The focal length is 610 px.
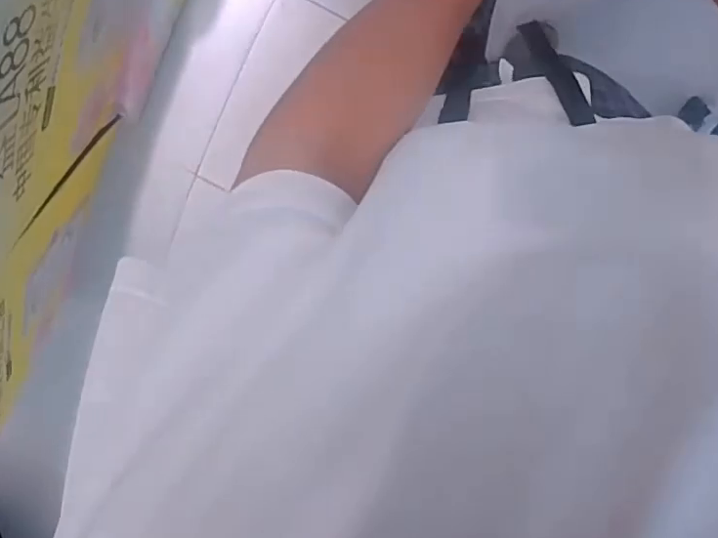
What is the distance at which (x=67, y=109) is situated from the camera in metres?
1.127

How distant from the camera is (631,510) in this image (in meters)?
0.159

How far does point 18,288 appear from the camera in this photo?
1.300 m

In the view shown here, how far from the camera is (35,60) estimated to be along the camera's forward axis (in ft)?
2.763

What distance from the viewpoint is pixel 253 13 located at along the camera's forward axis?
1.337m

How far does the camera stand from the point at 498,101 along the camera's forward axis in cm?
50.7

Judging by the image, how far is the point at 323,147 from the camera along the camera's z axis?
31.4cm

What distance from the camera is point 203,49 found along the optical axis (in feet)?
4.630

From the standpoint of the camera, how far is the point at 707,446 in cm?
16.9
